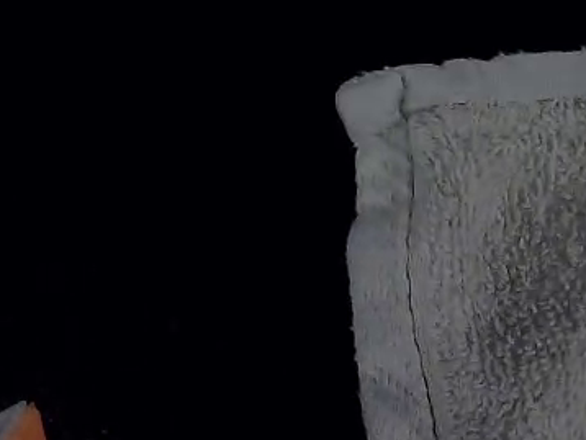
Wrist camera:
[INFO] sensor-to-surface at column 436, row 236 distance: 164 millimetres
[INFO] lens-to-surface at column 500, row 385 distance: 156 millimetres
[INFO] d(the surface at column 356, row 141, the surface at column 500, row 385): 53 millimetres
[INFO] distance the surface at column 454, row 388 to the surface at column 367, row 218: 35 millimetres
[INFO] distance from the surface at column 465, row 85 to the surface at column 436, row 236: 31 millimetres
